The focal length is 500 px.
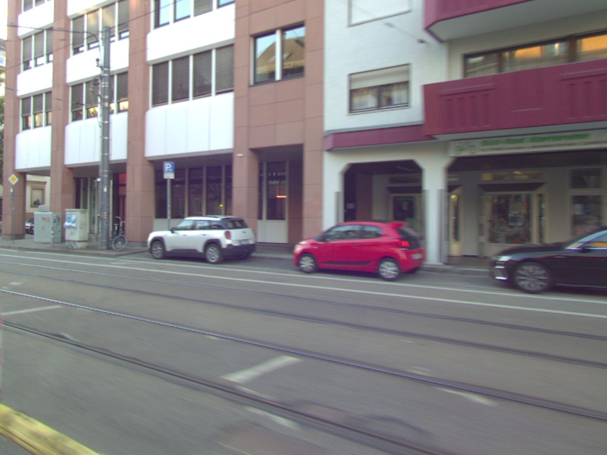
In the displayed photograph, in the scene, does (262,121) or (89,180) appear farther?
(89,180)

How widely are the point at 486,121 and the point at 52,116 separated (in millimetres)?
20736

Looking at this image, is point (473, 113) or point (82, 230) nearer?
point (473, 113)

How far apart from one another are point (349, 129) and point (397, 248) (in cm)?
483

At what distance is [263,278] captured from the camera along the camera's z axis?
13208 mm

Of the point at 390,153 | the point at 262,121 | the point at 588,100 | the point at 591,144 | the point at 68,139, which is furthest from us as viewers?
the point at 68,139

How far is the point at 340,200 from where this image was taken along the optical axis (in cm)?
1622

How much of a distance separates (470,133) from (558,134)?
2.03m

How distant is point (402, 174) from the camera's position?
19.0 meters

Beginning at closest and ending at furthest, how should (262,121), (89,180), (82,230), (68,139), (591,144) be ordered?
(591,144)
(262,121)
(82,230)
(68,139)
(89,180)

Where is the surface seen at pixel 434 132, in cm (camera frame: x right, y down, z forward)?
(331, -239, 1343)

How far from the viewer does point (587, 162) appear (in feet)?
54.3

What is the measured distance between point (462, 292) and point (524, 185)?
7.43 metres

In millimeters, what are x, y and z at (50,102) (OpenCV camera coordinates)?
(-13397, -6423, 24769)

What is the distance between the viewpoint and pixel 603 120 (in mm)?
11795

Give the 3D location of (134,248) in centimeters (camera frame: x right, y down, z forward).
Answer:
(-728, 92, 2093)

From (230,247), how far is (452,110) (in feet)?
24.2

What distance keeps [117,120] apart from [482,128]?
15.6 m

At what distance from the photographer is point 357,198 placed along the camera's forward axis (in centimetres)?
2022

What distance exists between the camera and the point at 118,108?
22223mm

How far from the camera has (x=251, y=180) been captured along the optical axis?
18.1 m

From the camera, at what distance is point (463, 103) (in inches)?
513

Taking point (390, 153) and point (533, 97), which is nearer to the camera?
point (533, 97)
